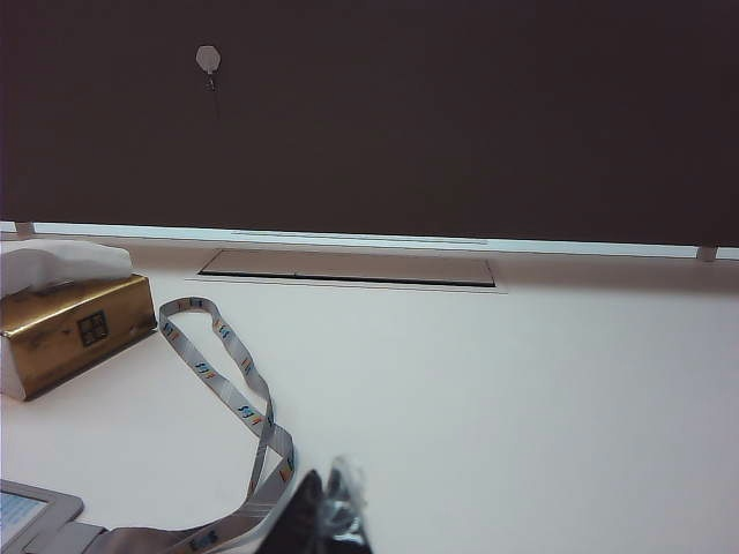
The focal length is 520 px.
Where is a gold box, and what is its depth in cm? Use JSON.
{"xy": [60, 329], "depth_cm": 44.2}
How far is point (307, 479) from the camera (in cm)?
33.9
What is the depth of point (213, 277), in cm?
65.2
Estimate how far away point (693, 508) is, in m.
0.321
